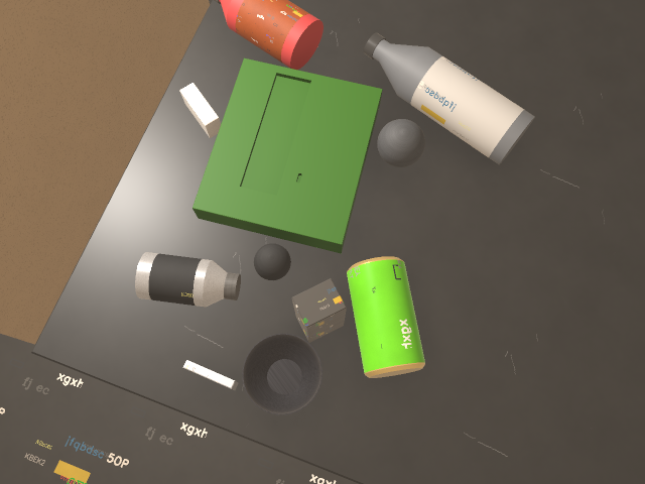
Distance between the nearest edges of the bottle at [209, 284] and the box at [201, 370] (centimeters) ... 6.0
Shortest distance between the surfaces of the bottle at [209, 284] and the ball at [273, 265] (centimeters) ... 1.8
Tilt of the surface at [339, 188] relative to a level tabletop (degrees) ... 0
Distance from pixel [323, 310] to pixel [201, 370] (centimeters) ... 16.0
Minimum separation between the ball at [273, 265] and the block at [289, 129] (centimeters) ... 1.4
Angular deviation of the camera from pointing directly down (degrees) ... 18
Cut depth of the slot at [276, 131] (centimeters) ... 0.7
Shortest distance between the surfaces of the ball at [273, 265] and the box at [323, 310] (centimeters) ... 4.4
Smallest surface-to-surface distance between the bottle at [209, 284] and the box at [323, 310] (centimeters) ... 6.8
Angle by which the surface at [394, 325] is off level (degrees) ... 8
